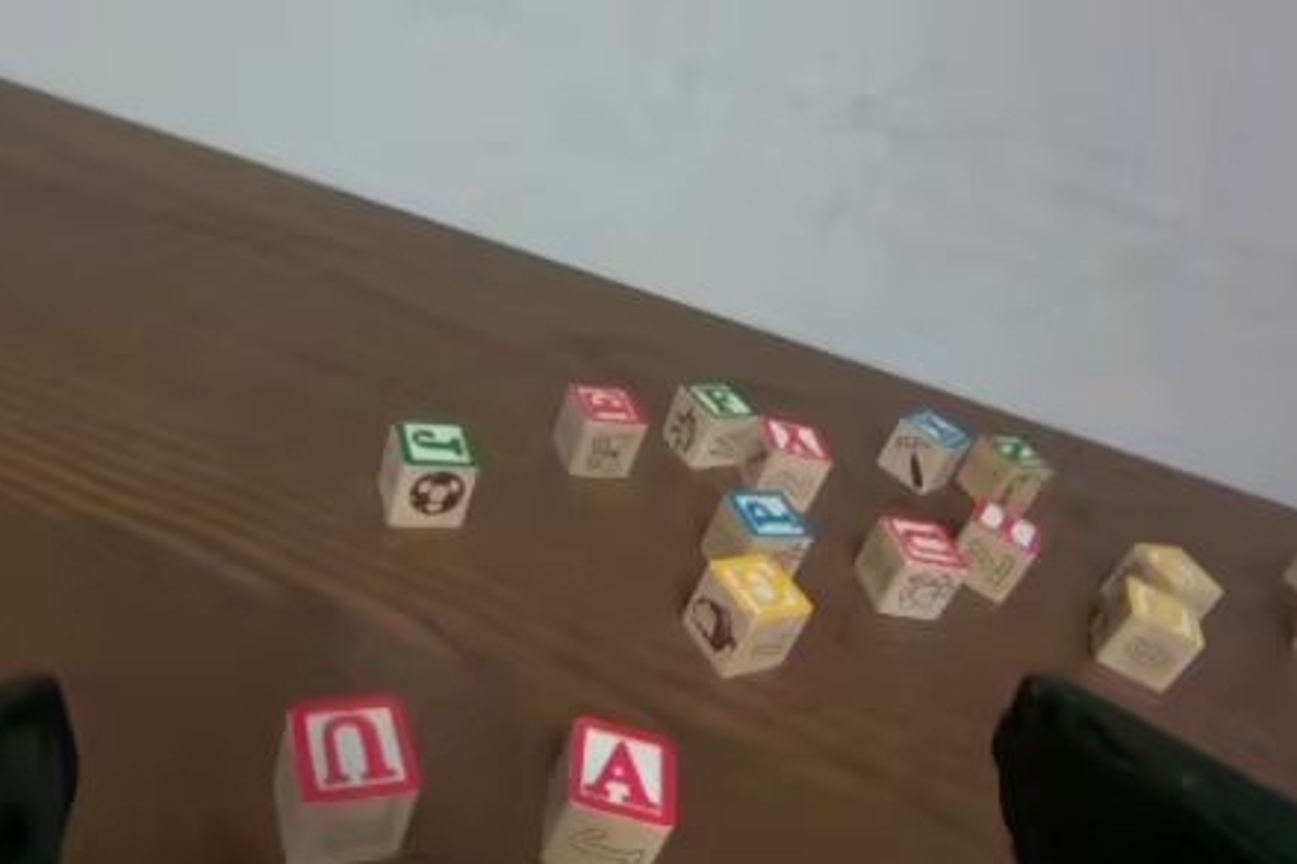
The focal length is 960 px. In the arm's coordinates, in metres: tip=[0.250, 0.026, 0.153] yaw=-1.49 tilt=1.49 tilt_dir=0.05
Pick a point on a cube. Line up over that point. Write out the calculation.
Cube: at (747, 611)
Going straight down, the gripper lands: below the image
Gap right in the image ≈ 0.119 m
Gap up in the image ≈ 0.182 m
Image right, in the arm's axes = (cos(yaw), sin(yaw)) = (cos(-1.49), sin(-1.49)) = (0.081, -0.997)
Image up, in the arm's axes = (-sin(yaw), cos(yaw)) = (0.997, 0.081)
Move = gap right · image right + gap up · image up = 0.119 · (0.081, -0.997) + 0.182 · (0.997, 0.081) = (0.191, -0.104) m
Goal = tip + move = (0.250, 0.026) + (0.191, -0.104) = (0.441, -0.078) m
Length of the move = √(0.191² + (-0.104)²) = 0.217 m
Already lined up (within 0.02 m)? 0.217 ≥ 0.02, so no
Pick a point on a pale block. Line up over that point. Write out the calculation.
Pale block: at (602, 417)
Going straight down, the gripper lands: below the image
Gap right in the image ≈ 0.072 m
Gap up in the image ≈ 0.288 m
Image right, in the arm's axes = (cos(yaw), sin(yaw)) = (cos(-1.49), sin(-1.49)) = (0.081, -0.997)
Image up, in the arm's axes = (-sin(yaw), cos(yaw)) = (0.997, 0.081)
Move = gap right · image right + gap up · image up = 0.072 · (0.081, -0.997) + 0.288 · (0.997, 0.081) = (0.293, -0.048) m
Goal = tip + move = (0.250, 0.026) + (0.293, -0.048) = (0.543, -0.022) m
Length of the move = √(0.293² + (-0.048)²) = 0.297 m
Already lined up (within 0.02 m)? 0.297 ≥ 0.02, so no
